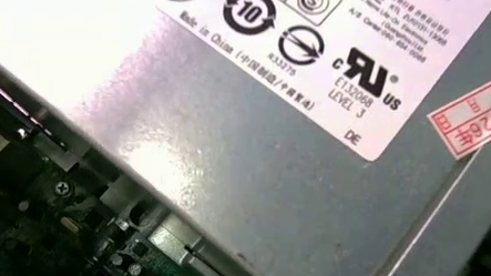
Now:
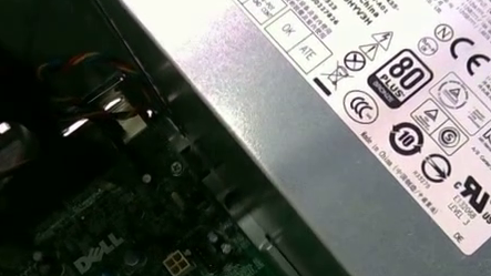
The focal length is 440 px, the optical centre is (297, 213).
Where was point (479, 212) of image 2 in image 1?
[377, 96]
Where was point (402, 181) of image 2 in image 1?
[253, 71]
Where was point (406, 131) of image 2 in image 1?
[247, 1]
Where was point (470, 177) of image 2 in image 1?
[354, 50]
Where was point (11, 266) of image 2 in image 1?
out of view
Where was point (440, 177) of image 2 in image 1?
[310, 57]
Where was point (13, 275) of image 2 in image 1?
out of view
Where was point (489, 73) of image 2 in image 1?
out of view
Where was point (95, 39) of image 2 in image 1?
out of view
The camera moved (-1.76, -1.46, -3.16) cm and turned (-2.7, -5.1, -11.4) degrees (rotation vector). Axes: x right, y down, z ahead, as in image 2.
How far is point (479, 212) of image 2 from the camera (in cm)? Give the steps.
Same point in image 1: (377, 96)
Lens distortion: small
Without the rotation = (377, 96) rotated by (2.7, 5.1, 11.4) degrees = (444, 94)
Shift in y = 94 − 212 = -118 px
Pixels from centre = 94 − 213 = -119 px
Depth = (focal length × move down − pixels from centre × move ahead) ÷ shift = (440 × (-1.46) − (-119) × (-3.16)) ÷ (-118) = (-642.4 − 376.04) ÷ (-118) = -1018.44 ÷ (-118) = 8.6 cm
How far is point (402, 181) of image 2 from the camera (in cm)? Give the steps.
Same point in image 1: (253, 71)
Lens distortion: small
Without the rotation = (253, 71) rotated by (2.7, 5.1, 11.4) degrees = (323, 46)
Shift in y = 46 − 181 = -135 px
Pixels from centre = 46 − 213 = -167 px
Depth = (focal length × move down − pixels from centre × move ahead) ÷ shift = (440 × (-1.46) − (-167) × (-3.16)) ÷ (-135) = (-642.4 − 527.72) ÷ (-135) = -1170.12 ÷ (-135) = 8.7 cm
